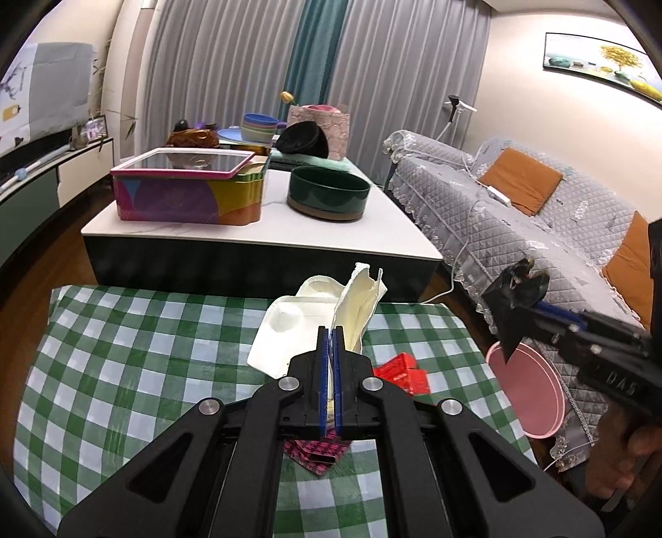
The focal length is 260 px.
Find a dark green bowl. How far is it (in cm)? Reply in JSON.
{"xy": [329, 193], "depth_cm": 38.4}
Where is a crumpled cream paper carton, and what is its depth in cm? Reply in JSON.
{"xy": [298, 327], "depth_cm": 14.5}
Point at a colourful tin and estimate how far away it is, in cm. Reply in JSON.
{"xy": [186, 195], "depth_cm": 29.6}
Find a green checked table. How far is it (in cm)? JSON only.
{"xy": [124, 352], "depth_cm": 23.0}
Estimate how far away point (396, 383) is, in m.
0.27
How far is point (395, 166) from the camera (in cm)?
167.3
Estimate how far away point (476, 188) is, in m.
1.21
